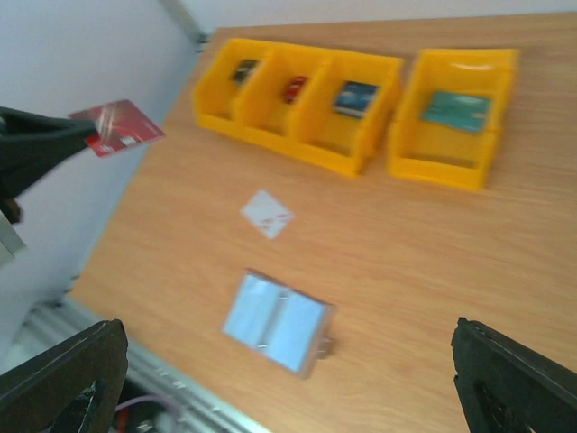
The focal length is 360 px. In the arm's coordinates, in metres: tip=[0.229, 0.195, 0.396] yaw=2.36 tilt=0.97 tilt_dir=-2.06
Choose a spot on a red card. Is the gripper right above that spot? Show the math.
Red card: pixel (123, 125)
Going straight down, the gripper lands at: (417, 376)
Gap right in the picture ≈ -0.176 m
Gap up in the picture ≈ 0.180 m
Picture right, in the arm's axes = (cos(yaw), sin(yaw)) = (cos(2.36), sin(2.36)) = (-0.710, 0.704)
Picture up, in the arm's axes = (-sin(yaw), cos(yaw)) = (-0.704, -0.710)
Move = gap right × picture right + gap up × picture up = -0.176 × (-0.710, 0.704) + 0.180 × (-0.704, -0.710) = (-0.002, -0.252) m
Goal = tip + move = (0.229, 0.195) + (-0.002, -0.252) = (0.227, -0.057) m
Distance to move = √((-0.002)² + (-0.252)²) = 0.252 m
Lined up (within 0.02 m)? 0.252 ≥ 0.02, so no
